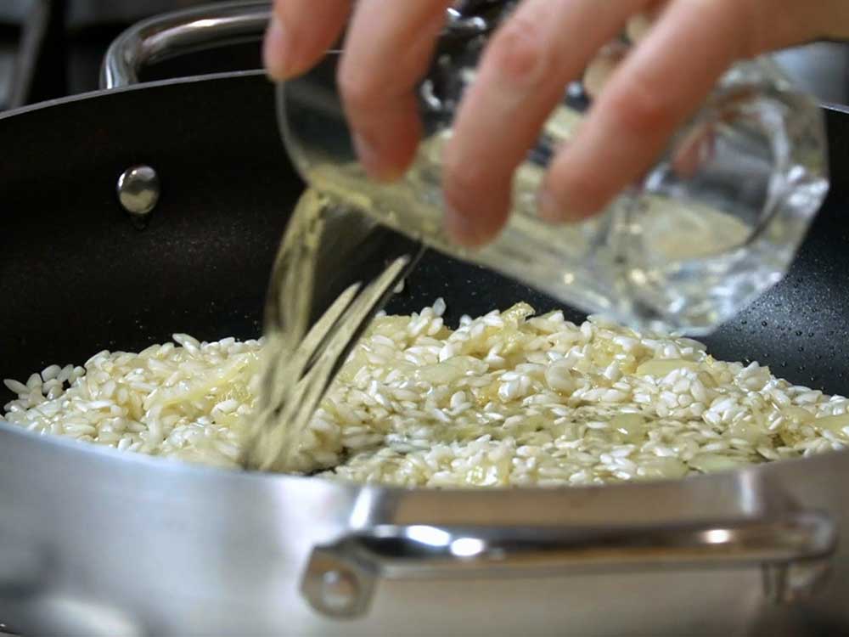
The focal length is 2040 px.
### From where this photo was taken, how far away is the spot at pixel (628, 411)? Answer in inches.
approximately 20 in

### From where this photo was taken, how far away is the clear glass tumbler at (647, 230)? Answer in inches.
approximately 15 in

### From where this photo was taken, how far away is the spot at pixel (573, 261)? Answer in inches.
approximately 15 in

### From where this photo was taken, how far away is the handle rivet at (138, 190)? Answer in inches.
approximately 23 in

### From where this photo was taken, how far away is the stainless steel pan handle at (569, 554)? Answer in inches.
approximately 14 in

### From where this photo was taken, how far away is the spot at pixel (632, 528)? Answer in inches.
approximately 14 in

